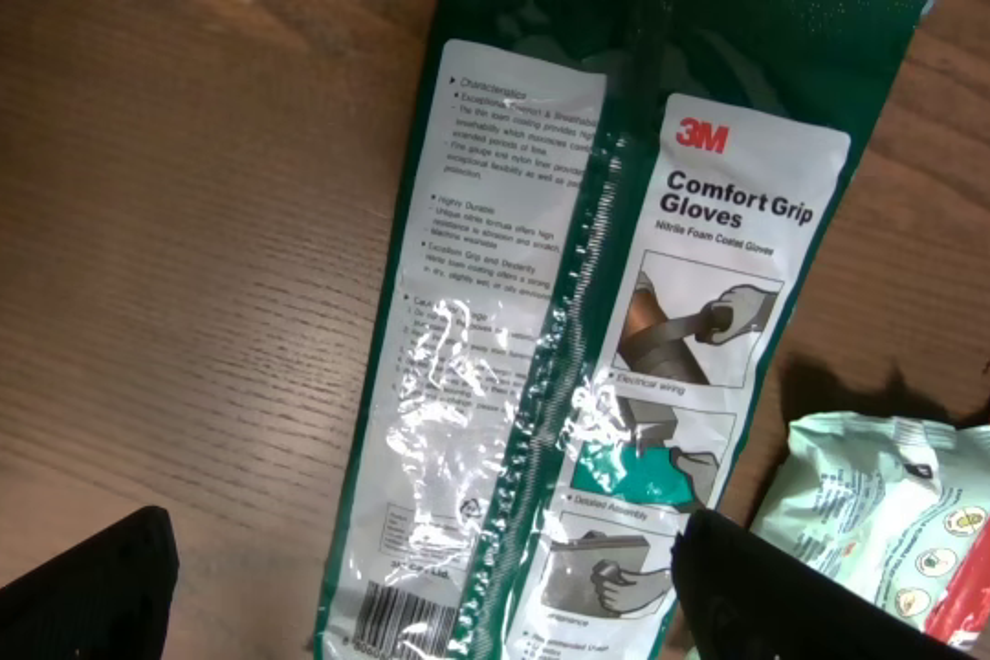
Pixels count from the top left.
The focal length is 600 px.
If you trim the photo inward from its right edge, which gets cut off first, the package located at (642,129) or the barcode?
the package
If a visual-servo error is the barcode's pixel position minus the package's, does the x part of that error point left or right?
left
